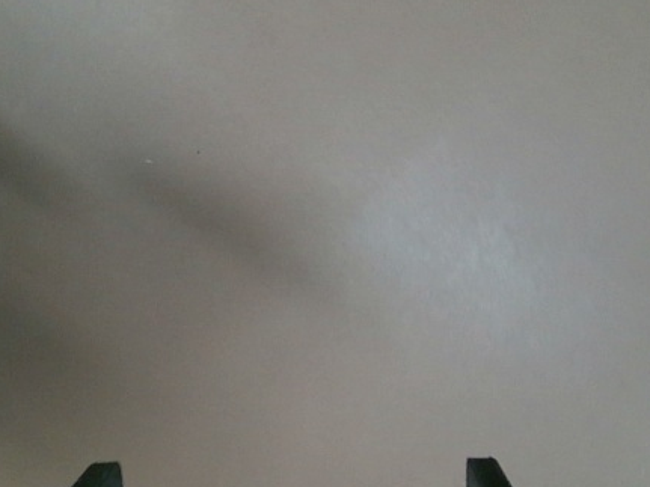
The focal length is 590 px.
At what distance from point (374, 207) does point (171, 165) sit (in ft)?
0.524

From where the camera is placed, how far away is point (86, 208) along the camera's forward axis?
1.500 ft

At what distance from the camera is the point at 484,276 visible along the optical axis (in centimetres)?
45.0

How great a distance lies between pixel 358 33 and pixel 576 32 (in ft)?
0.532

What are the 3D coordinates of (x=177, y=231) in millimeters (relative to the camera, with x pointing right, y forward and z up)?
(-115, 456, 9)

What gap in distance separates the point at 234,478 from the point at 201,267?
176 mm

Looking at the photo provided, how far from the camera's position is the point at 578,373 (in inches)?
17.90

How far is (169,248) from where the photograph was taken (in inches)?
18.01

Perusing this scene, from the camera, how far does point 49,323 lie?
0.467 m

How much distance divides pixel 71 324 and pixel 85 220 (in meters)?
0.084

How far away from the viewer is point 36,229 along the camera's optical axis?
0.460m

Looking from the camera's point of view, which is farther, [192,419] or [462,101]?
[192,419]

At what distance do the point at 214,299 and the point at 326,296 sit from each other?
3.46 inches

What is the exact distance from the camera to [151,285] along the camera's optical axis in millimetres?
461

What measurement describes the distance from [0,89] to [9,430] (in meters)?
0.273

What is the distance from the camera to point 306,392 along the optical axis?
465 millimetres

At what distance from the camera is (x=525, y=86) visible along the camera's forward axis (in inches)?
17.16

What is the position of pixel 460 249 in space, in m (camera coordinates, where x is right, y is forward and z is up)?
(0.105, 0.449, -0.005)

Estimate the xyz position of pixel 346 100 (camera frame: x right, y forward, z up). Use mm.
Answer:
(16, 442, 108)
